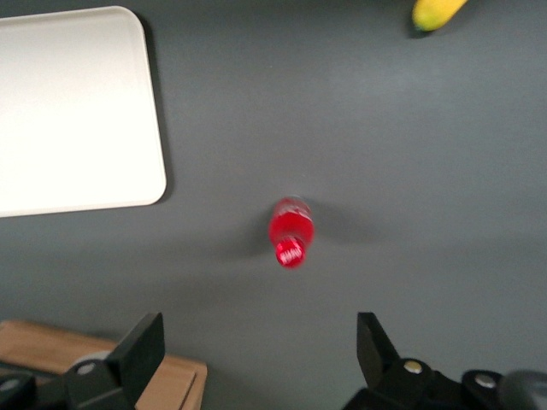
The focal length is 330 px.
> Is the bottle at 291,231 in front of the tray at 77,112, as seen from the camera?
yes
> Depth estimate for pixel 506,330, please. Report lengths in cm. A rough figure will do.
51 cm
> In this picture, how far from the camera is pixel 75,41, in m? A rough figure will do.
0.45 m
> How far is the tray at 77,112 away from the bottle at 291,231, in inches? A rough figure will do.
14 in
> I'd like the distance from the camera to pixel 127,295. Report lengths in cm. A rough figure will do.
51 cm
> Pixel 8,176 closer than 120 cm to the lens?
yes
